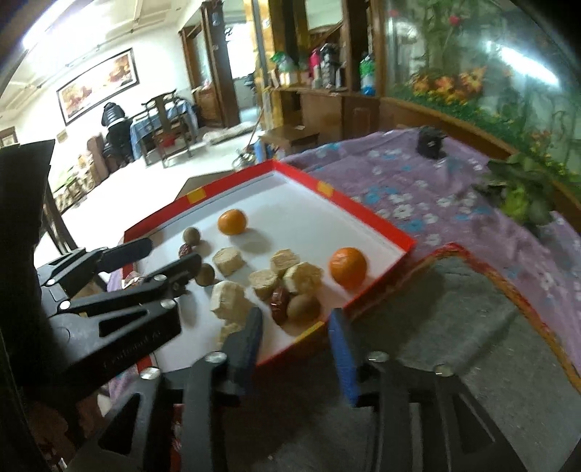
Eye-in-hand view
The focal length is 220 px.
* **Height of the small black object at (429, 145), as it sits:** 6.4 cm
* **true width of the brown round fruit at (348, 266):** 3.4 cm
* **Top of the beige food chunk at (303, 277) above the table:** 2.6 cm
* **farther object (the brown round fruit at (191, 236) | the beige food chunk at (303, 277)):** the brown round fruit
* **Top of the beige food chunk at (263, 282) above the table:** 1.9 cm
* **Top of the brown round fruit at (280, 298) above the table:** 1.6 cm
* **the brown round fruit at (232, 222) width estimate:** 3.3 cm
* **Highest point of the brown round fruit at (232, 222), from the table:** 3.1 cm
